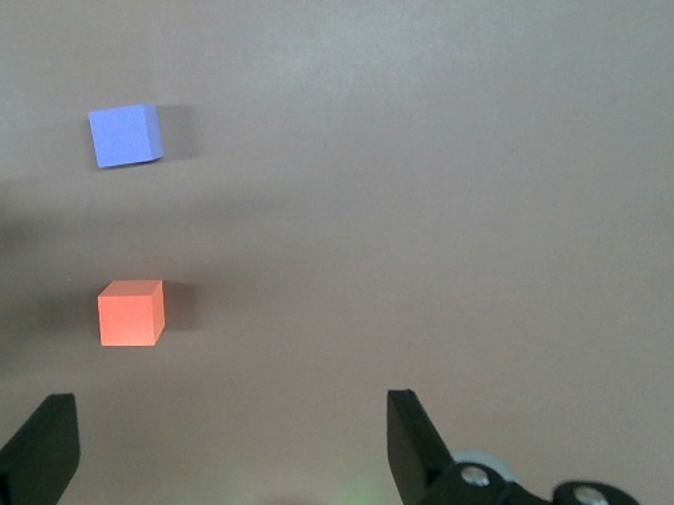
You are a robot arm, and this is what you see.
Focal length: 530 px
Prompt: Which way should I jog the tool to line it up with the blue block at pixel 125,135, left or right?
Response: I'm going with left.

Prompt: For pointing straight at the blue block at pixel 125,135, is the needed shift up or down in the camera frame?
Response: Nudge it up.

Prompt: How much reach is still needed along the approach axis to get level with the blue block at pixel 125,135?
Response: The blue block at pixel 125,135: 41.7 centimetres.

